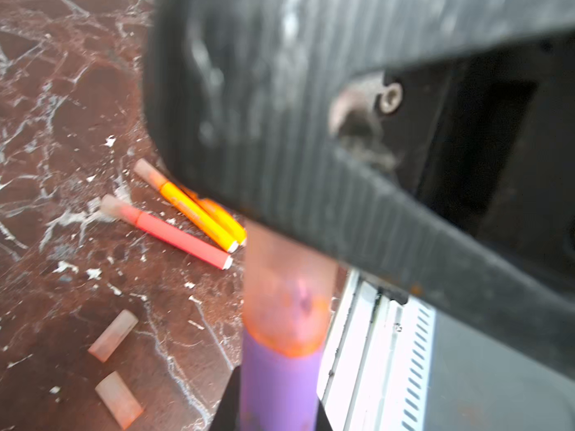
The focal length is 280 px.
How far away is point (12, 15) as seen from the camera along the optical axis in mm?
320

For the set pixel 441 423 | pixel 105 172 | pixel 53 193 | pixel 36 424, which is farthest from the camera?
pixel 441 423

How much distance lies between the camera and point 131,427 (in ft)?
0.640

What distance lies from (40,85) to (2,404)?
29.2 centimetres

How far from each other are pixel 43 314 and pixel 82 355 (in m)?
0.043

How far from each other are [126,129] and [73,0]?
8.85 inches

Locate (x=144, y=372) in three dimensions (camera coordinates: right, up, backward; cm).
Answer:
(-11.6, -11.8, -21.4)

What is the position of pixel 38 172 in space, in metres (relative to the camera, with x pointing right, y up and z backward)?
(-0.237, 0.038, -0.249)

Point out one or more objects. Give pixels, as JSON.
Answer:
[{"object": "purple pen", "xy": [280, 404]}, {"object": "cap", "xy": [286, 303]}]

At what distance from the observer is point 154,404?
0.680ft

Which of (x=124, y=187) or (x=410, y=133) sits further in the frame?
(x=124, y=187)

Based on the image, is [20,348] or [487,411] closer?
[20,348]

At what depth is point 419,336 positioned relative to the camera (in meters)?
0.351

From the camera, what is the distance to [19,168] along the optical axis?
24.4 cm

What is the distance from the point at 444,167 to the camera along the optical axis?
0.066 meters

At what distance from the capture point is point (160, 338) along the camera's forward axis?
0.753ft

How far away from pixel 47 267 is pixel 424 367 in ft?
1.307

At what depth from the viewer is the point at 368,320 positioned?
0.332 m
